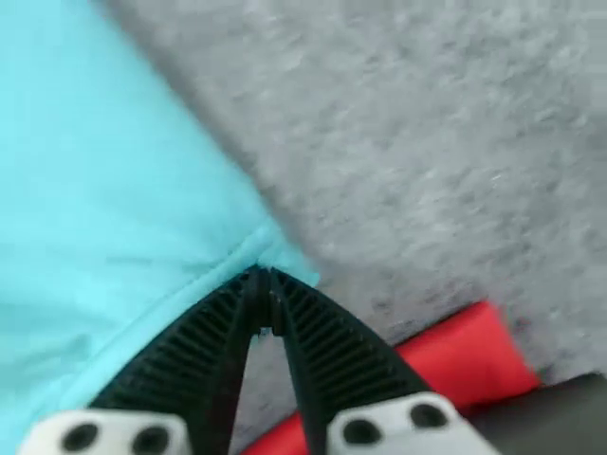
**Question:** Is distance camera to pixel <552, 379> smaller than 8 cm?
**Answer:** no

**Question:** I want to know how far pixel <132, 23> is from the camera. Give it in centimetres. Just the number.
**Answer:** 11.0

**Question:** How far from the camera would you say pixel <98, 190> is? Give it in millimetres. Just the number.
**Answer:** 119

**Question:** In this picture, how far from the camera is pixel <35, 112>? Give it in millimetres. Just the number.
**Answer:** 111

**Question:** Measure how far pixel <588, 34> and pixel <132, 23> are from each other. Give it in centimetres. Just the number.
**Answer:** 12.0

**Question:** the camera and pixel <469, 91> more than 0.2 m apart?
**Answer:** no

